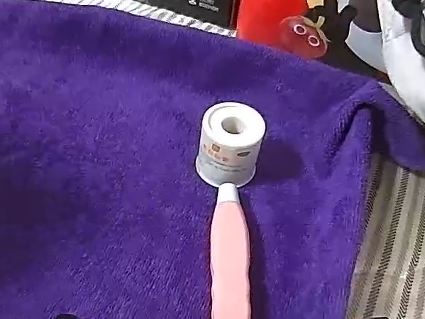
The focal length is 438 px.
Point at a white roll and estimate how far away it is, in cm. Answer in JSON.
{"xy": [230, 143], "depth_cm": 18.9}
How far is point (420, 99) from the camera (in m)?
0.16
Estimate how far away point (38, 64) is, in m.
0.25
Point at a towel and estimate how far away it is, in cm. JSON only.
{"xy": [73, 186], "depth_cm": 20.5}
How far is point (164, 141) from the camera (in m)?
0.23
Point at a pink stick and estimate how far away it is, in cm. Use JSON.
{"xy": [233, 271], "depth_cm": 17.5}
